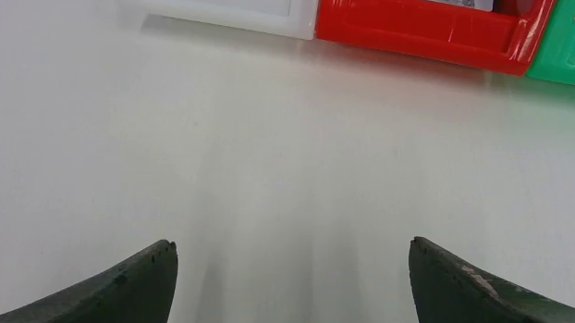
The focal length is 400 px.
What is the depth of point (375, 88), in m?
0.249
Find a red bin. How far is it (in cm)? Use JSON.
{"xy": [431, 30], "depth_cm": 21.9}
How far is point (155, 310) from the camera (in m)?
0.125
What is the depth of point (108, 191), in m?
0.215
